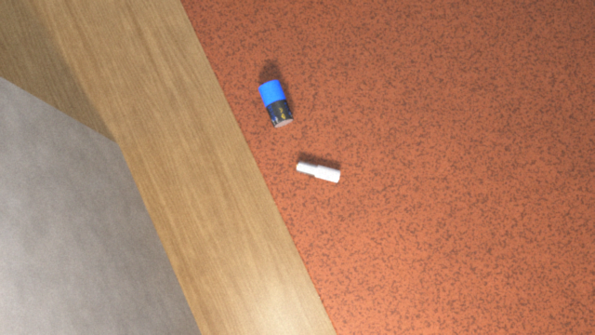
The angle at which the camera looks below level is 82°.
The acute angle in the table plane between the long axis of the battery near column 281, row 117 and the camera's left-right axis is 68°.
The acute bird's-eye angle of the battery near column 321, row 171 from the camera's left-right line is 15°.
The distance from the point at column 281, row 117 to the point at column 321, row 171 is 7.8 cm.
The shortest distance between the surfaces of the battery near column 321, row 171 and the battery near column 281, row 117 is 4.6 cm.
